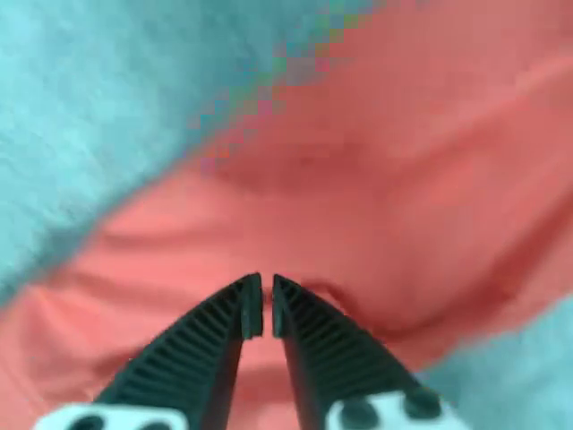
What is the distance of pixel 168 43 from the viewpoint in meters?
0.142

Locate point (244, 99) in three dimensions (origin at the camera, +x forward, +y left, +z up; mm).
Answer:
(148, 15, 42)

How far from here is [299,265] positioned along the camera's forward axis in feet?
0.556

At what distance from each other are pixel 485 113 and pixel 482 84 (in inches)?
0.41

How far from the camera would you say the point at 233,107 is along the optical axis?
0.488ft

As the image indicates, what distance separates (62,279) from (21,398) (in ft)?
0.240

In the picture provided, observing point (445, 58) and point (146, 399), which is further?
point (445, 58)

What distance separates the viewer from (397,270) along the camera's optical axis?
0.559 ft

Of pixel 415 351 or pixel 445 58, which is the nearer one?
pixel 445 58

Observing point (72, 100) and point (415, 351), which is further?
point (415, 351)

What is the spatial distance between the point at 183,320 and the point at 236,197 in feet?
0.211

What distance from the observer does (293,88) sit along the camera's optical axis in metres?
0.146

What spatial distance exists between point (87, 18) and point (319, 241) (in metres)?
0.117

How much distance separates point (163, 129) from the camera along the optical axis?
152 millimetres

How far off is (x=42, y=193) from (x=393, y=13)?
147 millimetres

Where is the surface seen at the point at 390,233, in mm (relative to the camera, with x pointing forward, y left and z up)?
(165, -43, -7)

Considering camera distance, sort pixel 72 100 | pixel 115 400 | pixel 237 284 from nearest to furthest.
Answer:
1. pixel 115 400
2. pixel 237 284
3. pixel 72 100

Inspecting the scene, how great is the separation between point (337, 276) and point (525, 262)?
0.078 m

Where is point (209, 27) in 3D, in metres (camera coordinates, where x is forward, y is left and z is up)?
(0.140, 0.026, 0.065)

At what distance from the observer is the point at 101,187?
0.522ft

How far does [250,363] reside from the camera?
18.7 cm

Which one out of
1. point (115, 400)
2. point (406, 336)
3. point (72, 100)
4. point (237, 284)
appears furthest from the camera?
point (406, 336)

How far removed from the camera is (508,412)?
0.199m
